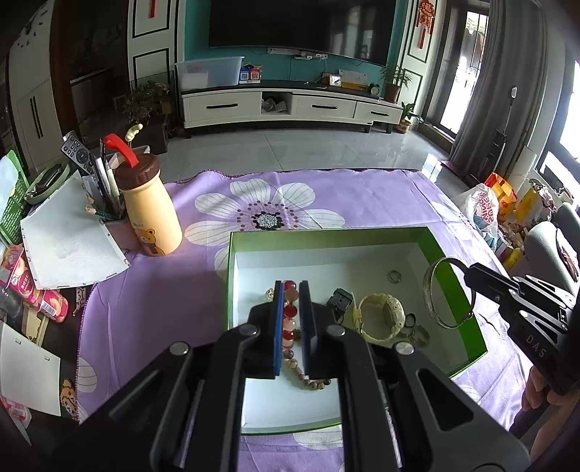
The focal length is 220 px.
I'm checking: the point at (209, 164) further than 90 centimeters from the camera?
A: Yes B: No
A: Yes
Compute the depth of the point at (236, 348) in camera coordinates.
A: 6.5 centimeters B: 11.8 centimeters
A: 6.5 centimeters
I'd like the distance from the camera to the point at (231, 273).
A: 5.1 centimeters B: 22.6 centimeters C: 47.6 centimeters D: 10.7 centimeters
B: 22.6 centimeters
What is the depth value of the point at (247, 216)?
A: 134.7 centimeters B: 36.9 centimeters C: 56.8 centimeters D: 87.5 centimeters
B: 36.9 centimeters
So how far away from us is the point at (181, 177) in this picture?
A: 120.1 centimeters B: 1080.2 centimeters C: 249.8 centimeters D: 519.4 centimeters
A: 120.1 centimeters
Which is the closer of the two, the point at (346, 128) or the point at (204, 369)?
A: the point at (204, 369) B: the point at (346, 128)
A: the point at (204, 369)
